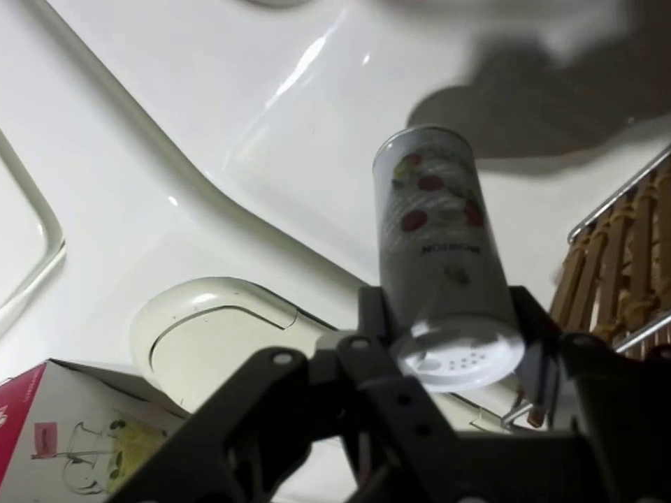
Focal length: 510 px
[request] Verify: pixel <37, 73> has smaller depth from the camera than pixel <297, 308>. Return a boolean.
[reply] True
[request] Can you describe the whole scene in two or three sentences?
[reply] A black gripper is holding a cylindrical white shaker over a glossy white surface with raised edges and a cream-coloured rounded part. Part of a box with a pink side and a printed picture is at the lower left, and a brown slatted basket with metal wire is at the right. A dark shadow falls on the white surface near the top right.
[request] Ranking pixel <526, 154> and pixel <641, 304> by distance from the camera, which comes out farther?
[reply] Pixel <526, 154>.
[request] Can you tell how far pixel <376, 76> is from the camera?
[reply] ~23.1 cm.
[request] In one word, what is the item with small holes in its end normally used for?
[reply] Seasoning
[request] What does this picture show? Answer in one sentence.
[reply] A black gripper holds a white Morton shaker with red pictures on its side above a glossy white surface.
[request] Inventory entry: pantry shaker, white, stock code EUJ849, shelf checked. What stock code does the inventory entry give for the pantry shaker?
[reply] Stock code EUJ849
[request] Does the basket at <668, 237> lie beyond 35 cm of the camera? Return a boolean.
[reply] False
